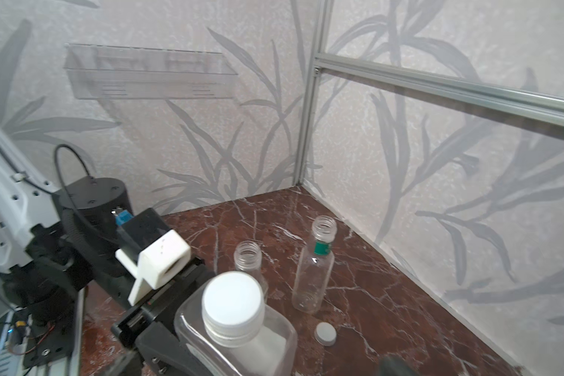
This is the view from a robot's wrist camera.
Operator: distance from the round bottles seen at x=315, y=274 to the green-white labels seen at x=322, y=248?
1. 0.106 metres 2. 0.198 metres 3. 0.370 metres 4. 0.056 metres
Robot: 4
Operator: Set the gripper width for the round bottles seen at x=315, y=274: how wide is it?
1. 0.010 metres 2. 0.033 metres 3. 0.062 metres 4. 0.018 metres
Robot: 3
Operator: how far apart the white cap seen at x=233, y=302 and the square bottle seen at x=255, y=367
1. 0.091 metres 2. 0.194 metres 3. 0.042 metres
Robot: 3
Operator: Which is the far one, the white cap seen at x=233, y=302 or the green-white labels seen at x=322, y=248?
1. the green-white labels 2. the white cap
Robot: 1
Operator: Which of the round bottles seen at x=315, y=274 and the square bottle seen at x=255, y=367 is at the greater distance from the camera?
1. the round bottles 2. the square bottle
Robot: 1
